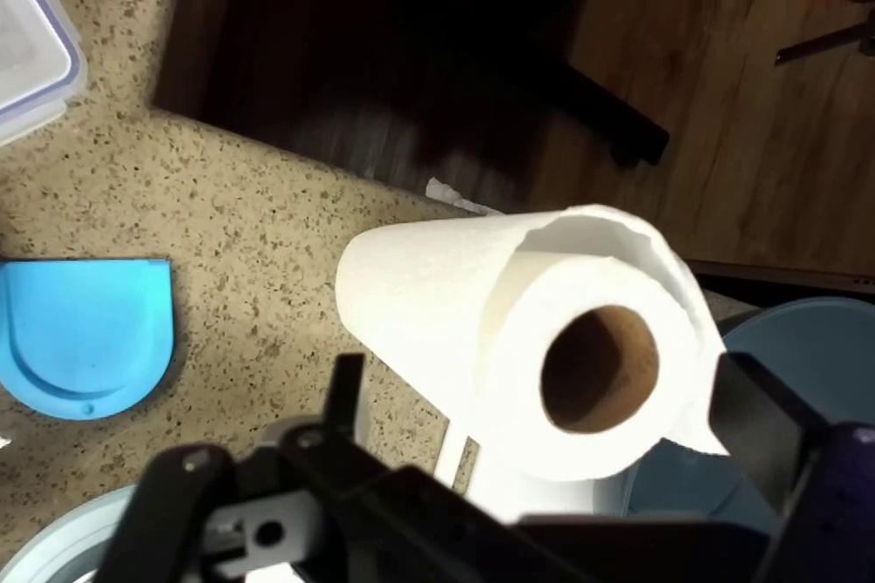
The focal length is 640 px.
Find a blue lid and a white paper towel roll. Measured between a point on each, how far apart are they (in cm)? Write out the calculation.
Blue lid: at (81, 338), depth: about 41.2 cm
White paper towel roll: at (534, 316), depth: about 19.9 cm
Offset in the image plane: about 25.6 cm
Depth offset = 41.2 - 19.9 = 21.3 cm
Distance = sqrt(offset in the image plane^2 + depth offset^2) = sqrt(25.6^2 + 21.3^2) = 33.3 cm
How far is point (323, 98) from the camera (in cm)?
125.3
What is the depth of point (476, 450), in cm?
50.4
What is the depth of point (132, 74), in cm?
40.5
